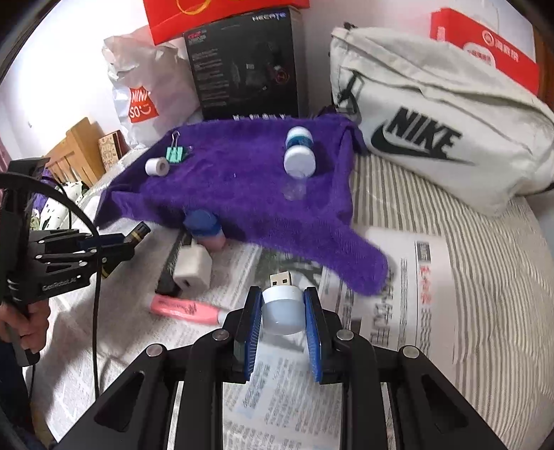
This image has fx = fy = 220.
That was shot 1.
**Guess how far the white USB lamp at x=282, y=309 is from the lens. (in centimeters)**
It's 10.5 cm away.

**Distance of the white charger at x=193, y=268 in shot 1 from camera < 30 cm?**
yes

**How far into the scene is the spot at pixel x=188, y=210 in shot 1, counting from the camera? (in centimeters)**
It's about 19.7 cm away.

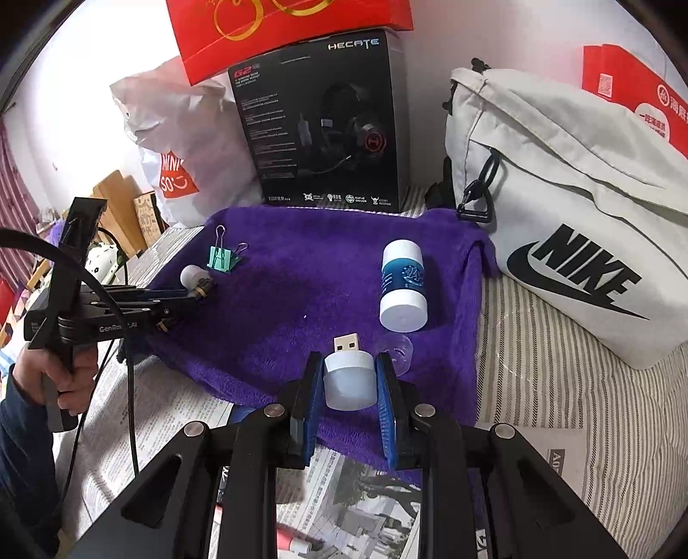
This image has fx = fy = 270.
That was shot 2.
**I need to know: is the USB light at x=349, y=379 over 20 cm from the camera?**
no

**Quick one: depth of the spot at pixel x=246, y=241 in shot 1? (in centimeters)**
19.9 cm or so.

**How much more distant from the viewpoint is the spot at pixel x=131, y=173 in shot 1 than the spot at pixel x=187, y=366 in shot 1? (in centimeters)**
Close to 23.6 cm.

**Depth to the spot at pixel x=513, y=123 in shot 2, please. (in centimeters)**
Looks like 15.0 cm.

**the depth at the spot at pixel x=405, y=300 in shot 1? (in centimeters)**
It's about 13.9 cm away.

